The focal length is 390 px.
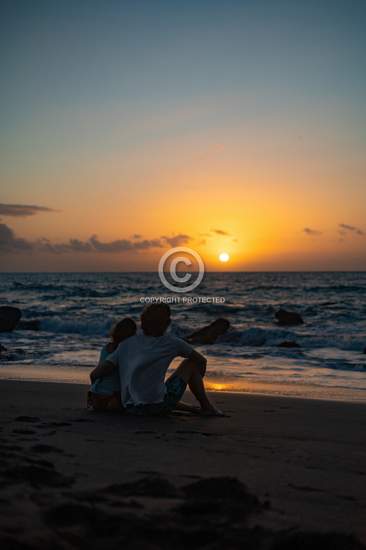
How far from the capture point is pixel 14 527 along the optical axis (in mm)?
1835

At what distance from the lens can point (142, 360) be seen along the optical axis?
12.9ft

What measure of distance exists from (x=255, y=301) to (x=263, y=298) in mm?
2953

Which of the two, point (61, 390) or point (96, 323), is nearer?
point (61, 390)

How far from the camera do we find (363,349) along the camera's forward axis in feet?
42.9

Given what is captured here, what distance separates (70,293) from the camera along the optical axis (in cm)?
4053

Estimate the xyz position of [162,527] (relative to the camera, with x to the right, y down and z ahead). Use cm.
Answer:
(-10, 122, 190)

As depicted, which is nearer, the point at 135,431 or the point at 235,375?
the point at 135,431

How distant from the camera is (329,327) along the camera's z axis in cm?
1917

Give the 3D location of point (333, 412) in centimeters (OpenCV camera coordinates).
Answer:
(192, 175, 500)

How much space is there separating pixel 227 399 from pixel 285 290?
4248 centimetres

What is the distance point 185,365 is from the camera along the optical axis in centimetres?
430

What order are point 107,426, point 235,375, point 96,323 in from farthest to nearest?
point 96,323 > point 235,375 > point 107,426

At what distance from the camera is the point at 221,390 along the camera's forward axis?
6.73 meters

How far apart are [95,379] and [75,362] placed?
5.81 meters

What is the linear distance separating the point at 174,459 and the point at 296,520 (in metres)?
0.92

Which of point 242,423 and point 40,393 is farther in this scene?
point 40,393

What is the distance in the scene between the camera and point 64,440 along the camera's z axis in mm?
2973

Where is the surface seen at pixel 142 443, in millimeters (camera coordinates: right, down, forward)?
(-315, 1295, 3020)

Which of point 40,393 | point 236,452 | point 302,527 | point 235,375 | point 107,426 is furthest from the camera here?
point 235,375

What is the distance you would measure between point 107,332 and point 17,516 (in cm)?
1730

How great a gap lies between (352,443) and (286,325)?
17.6m

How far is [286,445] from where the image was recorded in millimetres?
3238
